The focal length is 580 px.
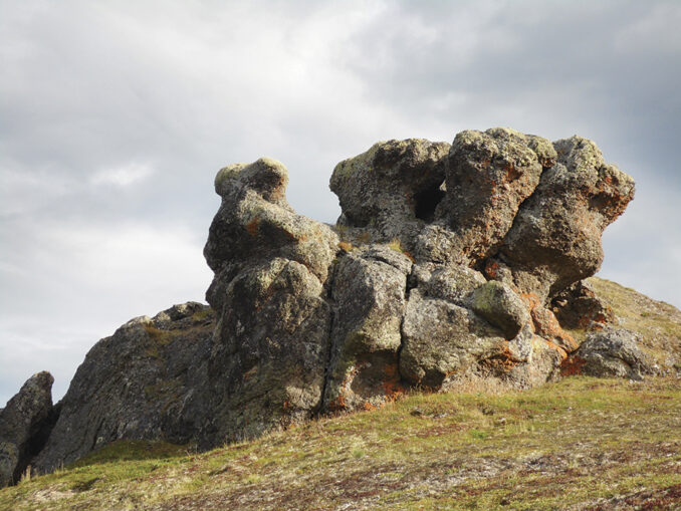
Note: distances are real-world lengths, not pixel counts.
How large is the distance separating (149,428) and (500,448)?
19914 millimetres

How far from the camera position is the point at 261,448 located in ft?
77.0

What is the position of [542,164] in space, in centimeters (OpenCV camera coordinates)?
(1255, -567, 3575)

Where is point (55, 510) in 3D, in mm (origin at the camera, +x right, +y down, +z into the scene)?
(-9502, 8513, 19234)

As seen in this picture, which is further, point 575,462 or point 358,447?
point 358,447

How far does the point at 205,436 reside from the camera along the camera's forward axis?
27.8 metres

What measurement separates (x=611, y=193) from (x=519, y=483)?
26.3 m

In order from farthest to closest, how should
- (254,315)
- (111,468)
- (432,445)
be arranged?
(254,315)
(111,468)
(432,445)

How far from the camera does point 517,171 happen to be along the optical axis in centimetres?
3403

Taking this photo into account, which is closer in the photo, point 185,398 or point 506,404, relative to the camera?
point 506,404

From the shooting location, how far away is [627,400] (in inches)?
968

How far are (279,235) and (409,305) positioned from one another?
28.7 ft

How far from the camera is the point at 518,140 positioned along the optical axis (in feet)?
116

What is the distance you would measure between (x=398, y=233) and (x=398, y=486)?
22739 millimetres

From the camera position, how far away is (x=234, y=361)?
29.4m

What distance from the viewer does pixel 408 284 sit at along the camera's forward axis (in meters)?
30.8

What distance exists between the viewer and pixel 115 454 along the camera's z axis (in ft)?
90.0

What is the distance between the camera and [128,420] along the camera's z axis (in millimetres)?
31672

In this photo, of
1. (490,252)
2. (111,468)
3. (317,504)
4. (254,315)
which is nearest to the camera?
(317,504)

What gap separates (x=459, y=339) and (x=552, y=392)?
5009 mm

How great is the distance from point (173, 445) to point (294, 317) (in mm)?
8579

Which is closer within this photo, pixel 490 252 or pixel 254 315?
pixel 254 315

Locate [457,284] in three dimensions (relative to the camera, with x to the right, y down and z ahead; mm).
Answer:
(6097, 1518, 30031)
